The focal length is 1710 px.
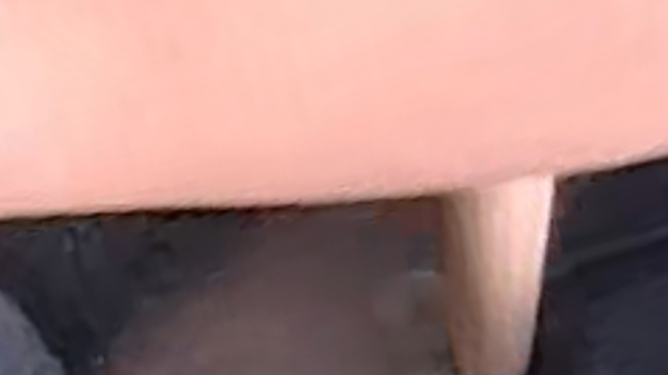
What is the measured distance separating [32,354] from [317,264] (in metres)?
0.078

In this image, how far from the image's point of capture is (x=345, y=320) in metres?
0.452

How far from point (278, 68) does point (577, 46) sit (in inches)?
1.38

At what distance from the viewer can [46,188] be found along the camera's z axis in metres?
0.194

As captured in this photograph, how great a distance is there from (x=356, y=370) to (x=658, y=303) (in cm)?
8.1

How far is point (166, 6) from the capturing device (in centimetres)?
17.3

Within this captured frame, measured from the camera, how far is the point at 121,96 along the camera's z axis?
0.180m

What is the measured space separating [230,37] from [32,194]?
0.108ft

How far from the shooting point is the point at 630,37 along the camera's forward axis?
0.635 ft

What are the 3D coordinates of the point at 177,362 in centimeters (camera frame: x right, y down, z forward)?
(-4.1, 4.6, 45.0)

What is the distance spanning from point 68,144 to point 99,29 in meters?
0.017

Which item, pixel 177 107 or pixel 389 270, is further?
pixel 389 270

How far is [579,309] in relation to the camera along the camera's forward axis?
0.444m

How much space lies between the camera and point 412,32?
0.599 feet

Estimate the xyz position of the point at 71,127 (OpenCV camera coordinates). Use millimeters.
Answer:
(-28, -6, 182)

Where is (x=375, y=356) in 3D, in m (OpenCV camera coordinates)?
(0.011, 0.044, 0.448)

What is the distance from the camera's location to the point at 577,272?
17.65 inches

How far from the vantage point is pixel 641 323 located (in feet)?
1.450
